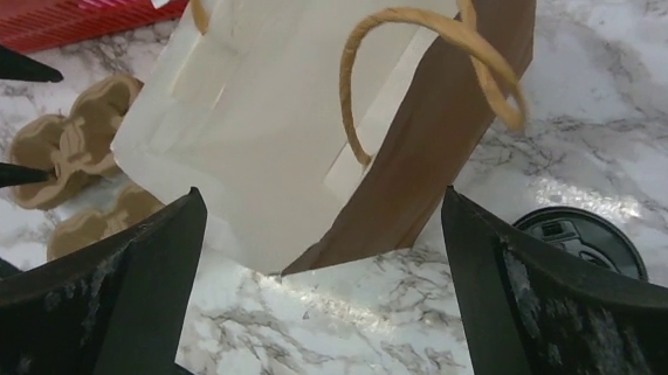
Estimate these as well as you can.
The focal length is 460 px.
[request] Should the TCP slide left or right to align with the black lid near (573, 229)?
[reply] Right, that's it.
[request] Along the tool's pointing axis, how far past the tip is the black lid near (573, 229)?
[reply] 5.6 centimetres.
